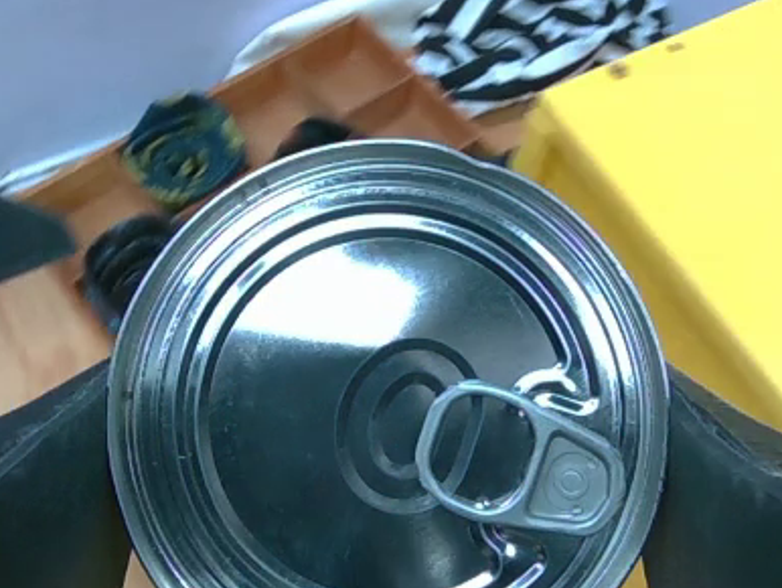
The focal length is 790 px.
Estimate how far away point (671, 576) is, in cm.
11.4
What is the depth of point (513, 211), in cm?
11.8
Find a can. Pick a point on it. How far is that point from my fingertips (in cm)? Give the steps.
Where the fingertips would meet: pixel (391, 368), depth ~ 14.9 cm
Can: pixel (387, 382), depth ~ 11.8 cm
Forward = object depth - fingertip depth = 11.8 - 14.9 = -3.1 cm
Right of the fingertips ~ 0.1 cm
Down from the fingertips ~ -0.2 cm
Straight-line distance = sqrt(forward**2 + right**2 + down**2) = sqrt((-3.1)**2 + 0.1**2 + (-0.2)**2) = 3.1 cm
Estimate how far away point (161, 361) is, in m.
0.115
